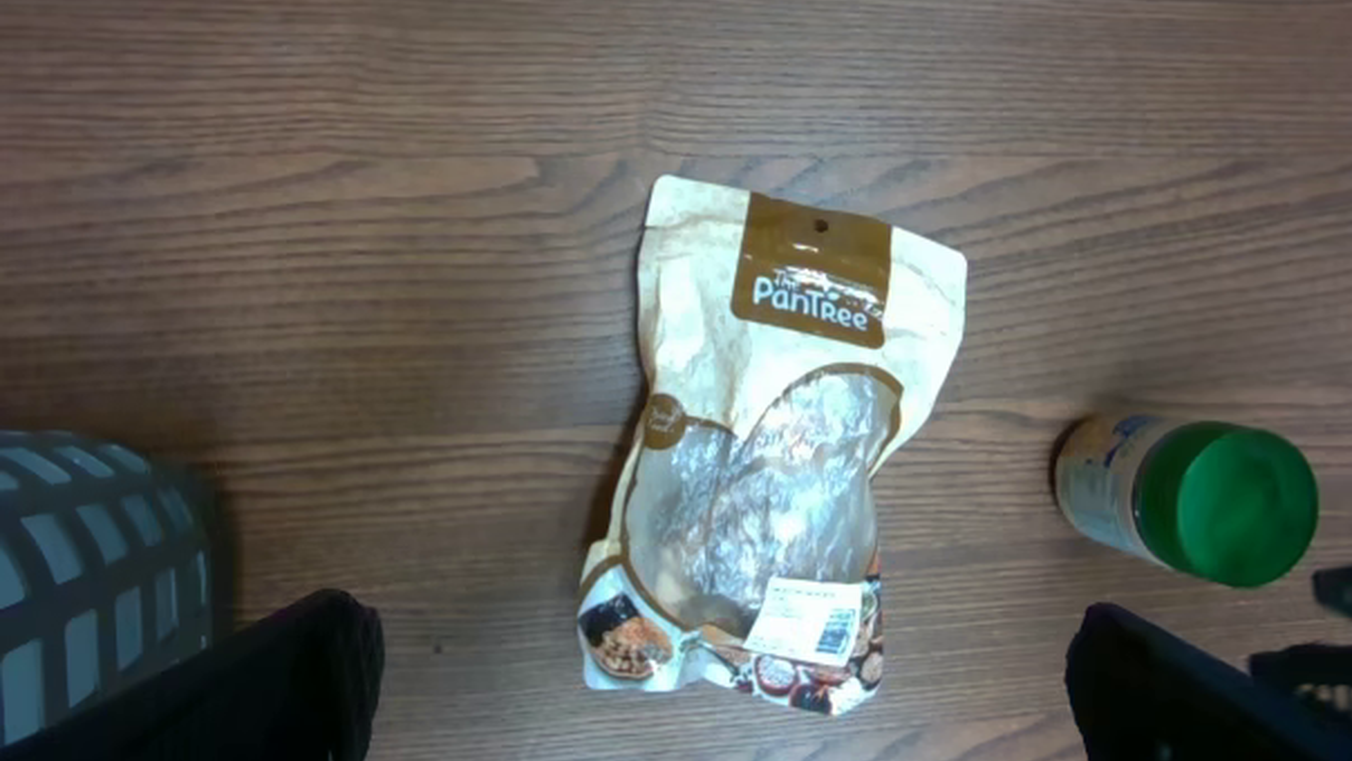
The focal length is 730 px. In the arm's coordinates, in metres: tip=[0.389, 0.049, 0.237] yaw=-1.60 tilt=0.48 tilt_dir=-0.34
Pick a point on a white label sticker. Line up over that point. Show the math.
White label sticker: pixel (809, 621)
Going straight down, the gripper lands at: (639, 455)
Error right in the picture ≈ 0.072 m
Error up in the picture ≈ -0.071 m
Picture right, in the arm's axes = (cos(yaw), sin(yaw)) = (cos(-1.60), sin(-1.60)) = (-0.029, -1.000)
Picture up, in the arm's axes = (-sin(yaw), cos(yaw)) = (1.000, -0.029)
Move = error right * picture right + error up * picture up = 0.072 * (-0.029, -1.000) + (-0.071) * (1.000, -0.029) = (-0.073, -0.070) m
Goal = tip + move = (0.389, 0.049) + (-0.073, -0.070) = (0.316, -0.021) m
Distance to move = sqrt((-0.073)^2 + (-0.070)^2) = 0.101 m
Already lined up (within 0.02 m)? 0.101 >= 0.02, so no
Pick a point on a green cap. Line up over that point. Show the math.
Green cap: pixel (1225, 489)
Going straight down, the gripper lands at: (639, 455)
Error right in the picture ≈ 0.223 m
Error up in the picture ≈ -0.009 m
Picture right, in the arm's axes = (cos(yaw), sin(yaw)) = (cos(-1.60), sin(-1.60)) = (-0.029, -1.000)
Picture up, in the arm's axes = (-sin(yaw), cos(yaw)) = (1.000, -0.029)
Move = error right * picture right + error up * picture up = 0.223 * (-0.029, -1.000) + (-0.009) * (1.000, -0.029) = (-0.015, -0.223) m
Goal = tip + move = (0.389, 0.049) + (-0.015, -0.223) = (0.374, -0.174) m
Distance to move = sqrt((-0.015)^2 + (-0.223)^2) = 0.224 m
Already lined up (within 0.02 m)? 0.224 >= 0.02, so no
